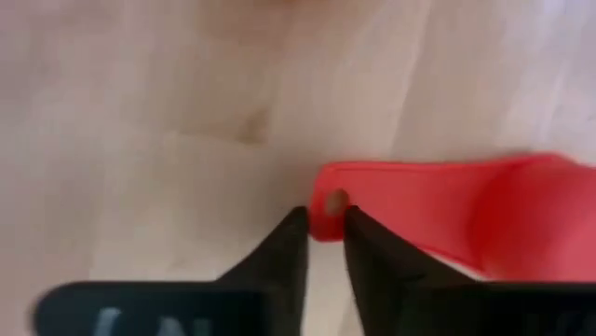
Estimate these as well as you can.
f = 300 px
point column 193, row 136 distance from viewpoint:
84 mm
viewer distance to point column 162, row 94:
80 mm
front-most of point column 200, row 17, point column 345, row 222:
point column 200, row 17
